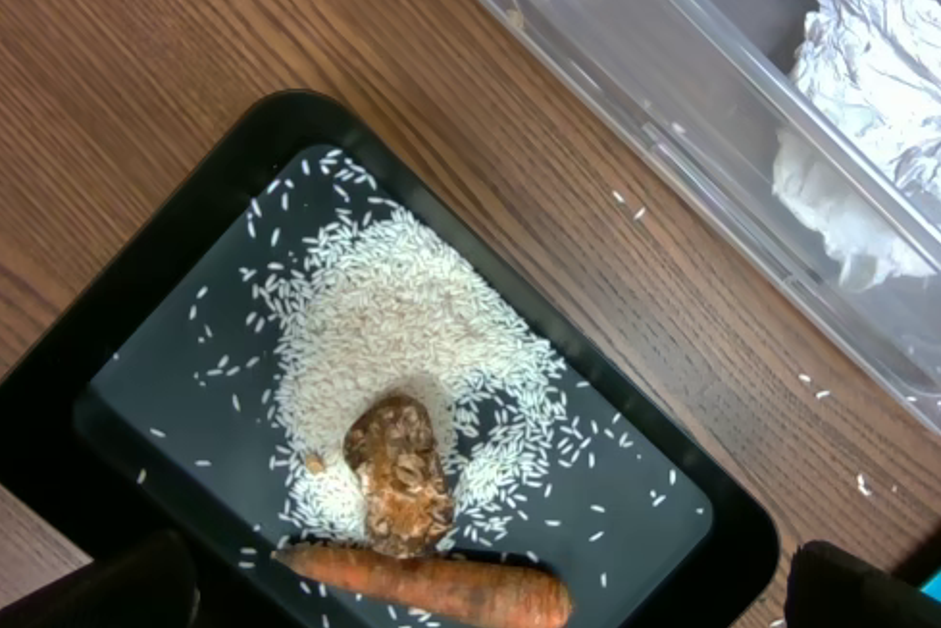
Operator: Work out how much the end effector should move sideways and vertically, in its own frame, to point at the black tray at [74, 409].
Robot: Aligning the claw with the black tray at [74, 409] in the gripper's own frame takes 17.5 cm to the left and 6.6 cm down.
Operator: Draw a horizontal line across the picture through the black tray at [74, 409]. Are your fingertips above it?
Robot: No.
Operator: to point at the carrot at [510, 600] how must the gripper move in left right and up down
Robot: Slide 0.8 cm to the right and 13.5 cm down.
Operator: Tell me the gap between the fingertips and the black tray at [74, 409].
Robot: Distance is 24.0 cm.
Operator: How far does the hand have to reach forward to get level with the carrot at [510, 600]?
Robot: It's 11.4 cm.
